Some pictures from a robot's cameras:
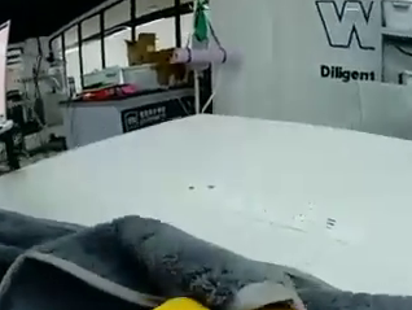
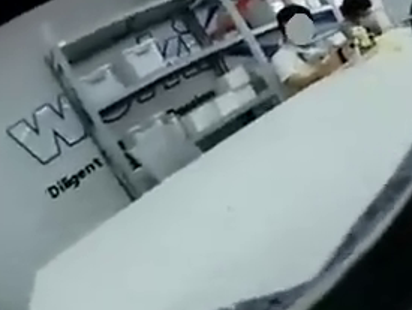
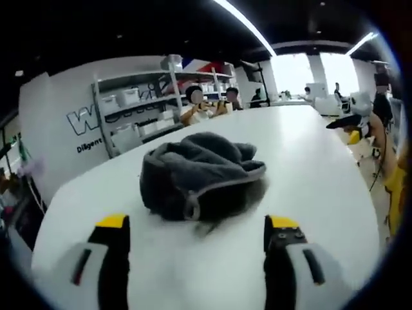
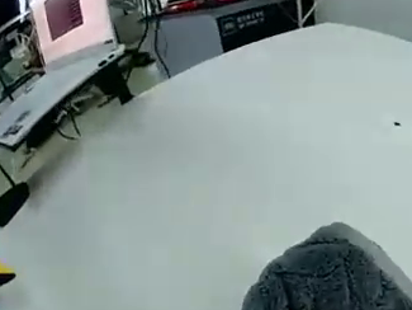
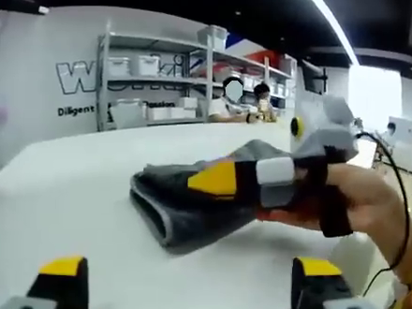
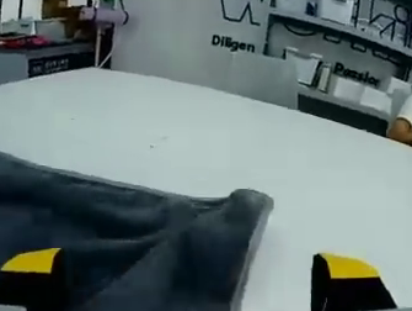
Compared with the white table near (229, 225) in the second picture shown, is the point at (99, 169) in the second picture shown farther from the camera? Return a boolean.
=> true
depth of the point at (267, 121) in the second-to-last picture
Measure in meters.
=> 1.80 m
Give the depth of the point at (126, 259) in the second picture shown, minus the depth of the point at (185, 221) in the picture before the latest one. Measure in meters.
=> 0.41 m
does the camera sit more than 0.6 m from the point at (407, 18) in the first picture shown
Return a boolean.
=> true
